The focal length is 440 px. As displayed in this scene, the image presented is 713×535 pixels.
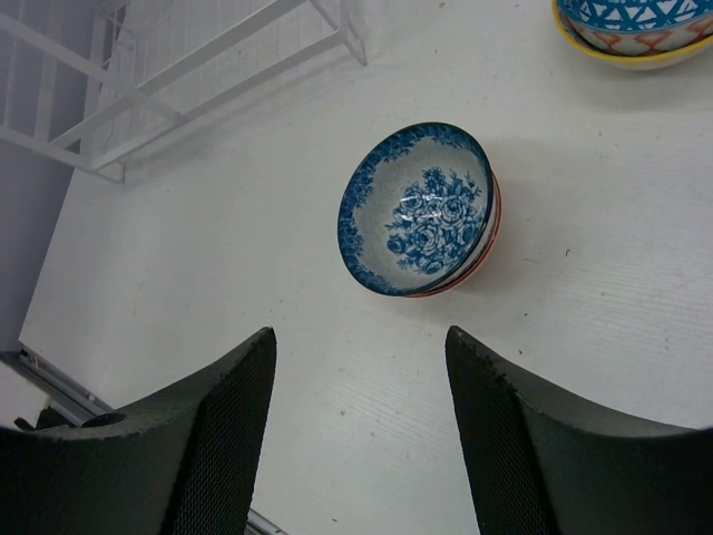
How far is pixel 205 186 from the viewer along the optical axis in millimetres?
510

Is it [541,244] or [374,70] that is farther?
[374,70]

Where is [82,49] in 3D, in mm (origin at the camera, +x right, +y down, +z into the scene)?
(-451, -359, 690)

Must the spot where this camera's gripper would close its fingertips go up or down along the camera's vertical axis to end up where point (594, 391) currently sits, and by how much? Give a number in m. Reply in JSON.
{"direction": "down", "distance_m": 0.057}

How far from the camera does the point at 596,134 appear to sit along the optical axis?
307mm

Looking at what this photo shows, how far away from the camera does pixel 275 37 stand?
0.497m

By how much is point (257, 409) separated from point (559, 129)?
0.300 meters

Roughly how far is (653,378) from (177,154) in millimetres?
547

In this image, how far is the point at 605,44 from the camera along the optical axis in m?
0.260

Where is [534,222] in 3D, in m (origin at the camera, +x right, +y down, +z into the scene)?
(0.122, -0.038, 0.317)

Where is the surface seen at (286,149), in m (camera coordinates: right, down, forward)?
(-0.082, -0.129, 0.455)

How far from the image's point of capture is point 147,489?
0.199 feet

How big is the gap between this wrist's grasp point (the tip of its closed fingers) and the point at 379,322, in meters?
0.216

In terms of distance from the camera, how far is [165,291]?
51.1cm

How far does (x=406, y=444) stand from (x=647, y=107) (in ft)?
0.963

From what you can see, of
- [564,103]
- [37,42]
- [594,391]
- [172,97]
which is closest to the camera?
[594,391]

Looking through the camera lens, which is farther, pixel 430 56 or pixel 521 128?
pixel 430 56

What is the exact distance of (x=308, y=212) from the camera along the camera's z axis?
42.5 centimetres

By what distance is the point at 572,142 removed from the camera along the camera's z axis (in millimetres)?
314

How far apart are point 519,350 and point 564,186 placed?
12.1cm

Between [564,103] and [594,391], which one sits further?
[564,103]

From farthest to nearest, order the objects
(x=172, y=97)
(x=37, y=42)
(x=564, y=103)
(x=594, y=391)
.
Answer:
(x=172, y=97) → (x=37, y=42) → (x=564, y=103) → (x=594, y=391)

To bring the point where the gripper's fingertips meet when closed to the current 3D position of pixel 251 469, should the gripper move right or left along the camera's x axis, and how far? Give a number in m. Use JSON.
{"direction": "left", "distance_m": 0.028}

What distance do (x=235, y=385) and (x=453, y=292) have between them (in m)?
0.256

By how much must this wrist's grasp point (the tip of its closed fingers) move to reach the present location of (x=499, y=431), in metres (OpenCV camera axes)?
(0.029, 0.014, -0.060)

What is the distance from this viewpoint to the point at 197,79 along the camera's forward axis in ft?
1.833

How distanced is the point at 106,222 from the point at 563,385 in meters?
0.603
